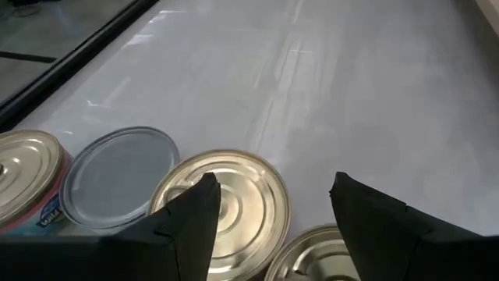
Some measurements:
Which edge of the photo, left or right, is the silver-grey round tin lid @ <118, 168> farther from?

Right

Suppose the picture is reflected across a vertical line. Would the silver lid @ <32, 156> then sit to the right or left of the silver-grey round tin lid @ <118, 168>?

Right

